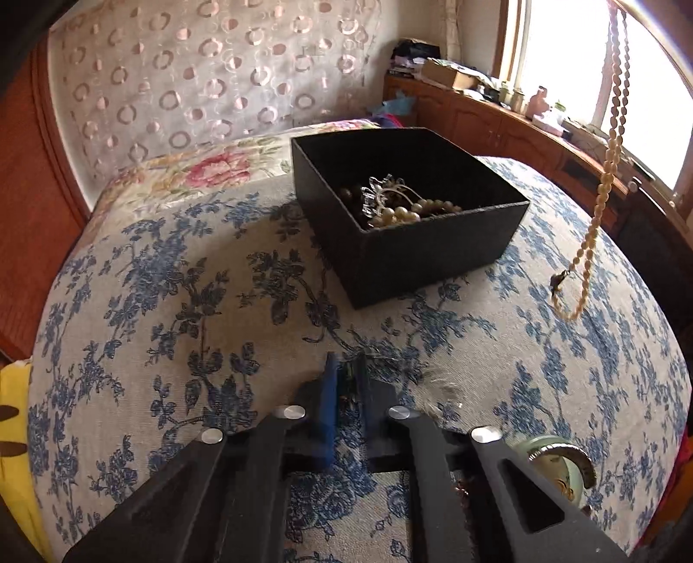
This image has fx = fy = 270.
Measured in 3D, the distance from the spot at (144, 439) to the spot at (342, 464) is 106 millimetres.
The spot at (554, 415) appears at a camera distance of 110 millimetres.
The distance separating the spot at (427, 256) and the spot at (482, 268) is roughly 70 millimetres.
